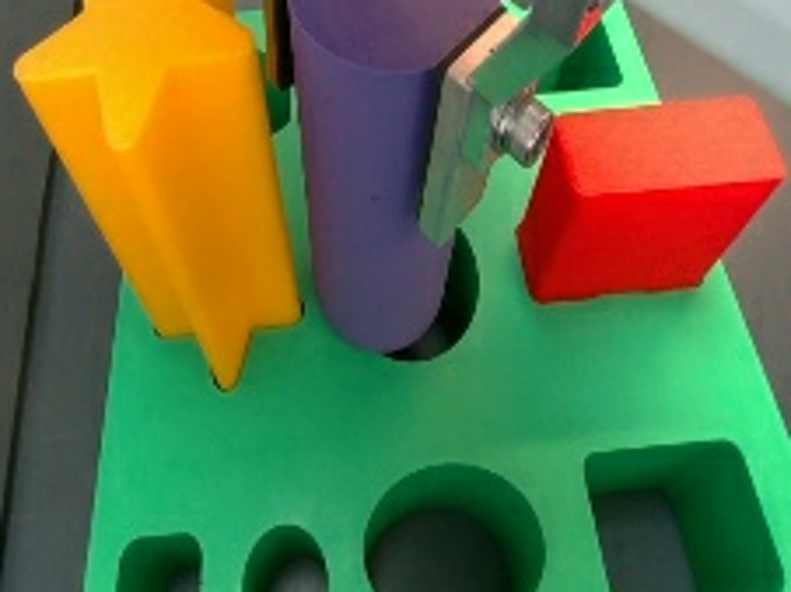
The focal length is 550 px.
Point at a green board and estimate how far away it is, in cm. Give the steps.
Pixel: (537, 418)
Endpoints: (110, 402), (771, 402)
Size in the image = 771 − 110 = 661 px
Actual size ≈ 22.7 cm
Distance from the camera = focal length × actual size / size in the image = 550 × 22.7 / 661 = 18.9 cm
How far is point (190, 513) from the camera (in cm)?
17.8
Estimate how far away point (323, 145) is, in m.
0.140
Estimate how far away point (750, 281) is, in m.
0.254
